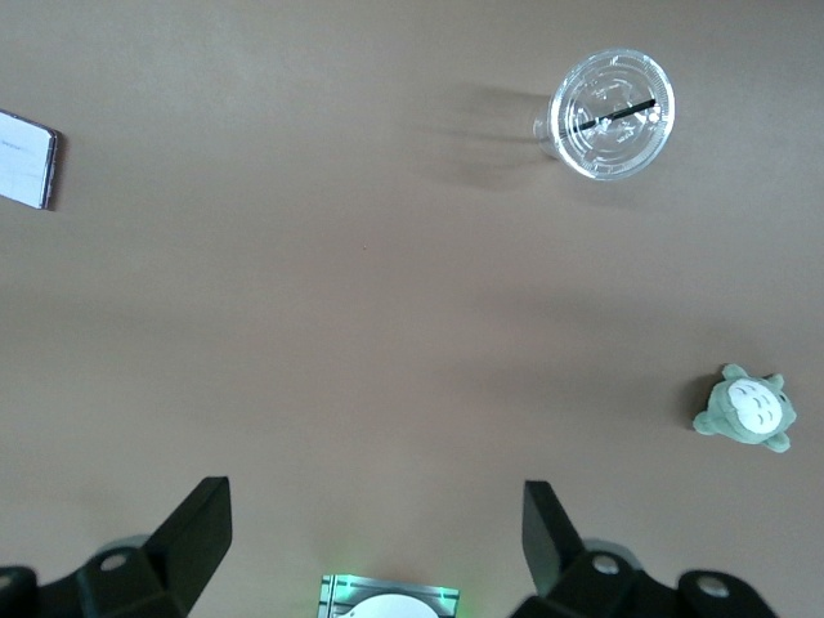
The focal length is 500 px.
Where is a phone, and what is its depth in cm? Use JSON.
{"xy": [26, 157], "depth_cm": 51.9}
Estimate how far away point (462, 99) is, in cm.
52.0
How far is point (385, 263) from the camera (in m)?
0.571
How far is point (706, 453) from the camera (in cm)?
64.4
